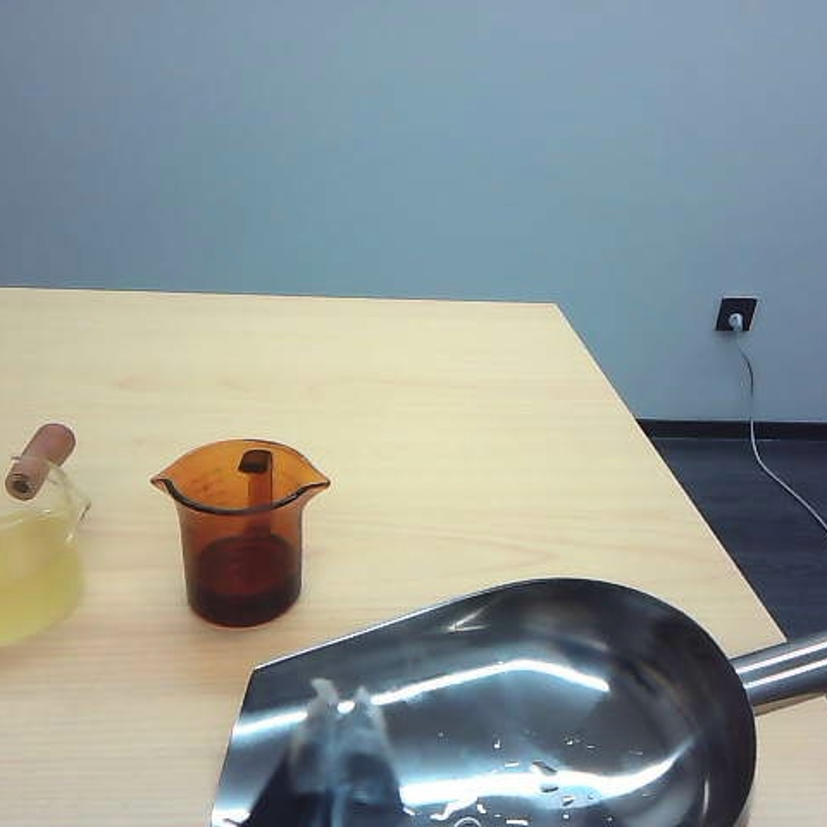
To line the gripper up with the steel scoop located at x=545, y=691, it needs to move 51 millimeters right.
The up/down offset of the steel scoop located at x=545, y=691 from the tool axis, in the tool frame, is 148 millimeters down.
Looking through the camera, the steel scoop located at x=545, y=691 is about 277 millimeters away.
